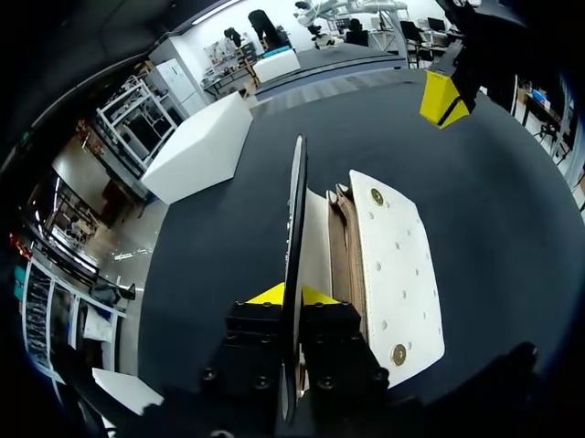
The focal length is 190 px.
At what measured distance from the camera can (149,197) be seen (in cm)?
285.1

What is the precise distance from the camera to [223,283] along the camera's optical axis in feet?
1.086

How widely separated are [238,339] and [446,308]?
26.4 centimetres

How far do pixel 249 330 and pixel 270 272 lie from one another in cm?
24.1

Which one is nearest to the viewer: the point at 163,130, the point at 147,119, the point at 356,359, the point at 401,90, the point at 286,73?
the point at 356,359

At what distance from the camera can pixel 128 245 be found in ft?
8.116

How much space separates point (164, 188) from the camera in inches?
20.95

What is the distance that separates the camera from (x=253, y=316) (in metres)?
0.078

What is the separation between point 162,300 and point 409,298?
0.492 meters

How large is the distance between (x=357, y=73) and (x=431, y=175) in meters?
1.010

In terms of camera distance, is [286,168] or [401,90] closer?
[286,168]

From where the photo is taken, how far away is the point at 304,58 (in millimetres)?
1398

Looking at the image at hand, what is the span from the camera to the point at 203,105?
13.939 feet

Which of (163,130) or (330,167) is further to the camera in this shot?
(163,130)

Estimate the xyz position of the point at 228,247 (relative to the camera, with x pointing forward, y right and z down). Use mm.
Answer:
(376, -130, 61)

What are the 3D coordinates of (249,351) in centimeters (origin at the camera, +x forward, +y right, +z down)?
(6.2, -1.7, 5.3)

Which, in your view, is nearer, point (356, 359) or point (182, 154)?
point (356, 359)

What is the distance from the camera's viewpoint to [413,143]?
0.351m

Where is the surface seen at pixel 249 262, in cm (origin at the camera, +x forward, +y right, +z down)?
(33.7, -7.6, 8.1)

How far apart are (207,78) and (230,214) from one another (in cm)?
593.0

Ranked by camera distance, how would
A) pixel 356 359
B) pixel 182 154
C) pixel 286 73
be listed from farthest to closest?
pixel 286 73 > pixel 182 154 > pixel 356 359

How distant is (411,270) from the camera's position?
15.3cm

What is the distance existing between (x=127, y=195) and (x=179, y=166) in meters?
3.356
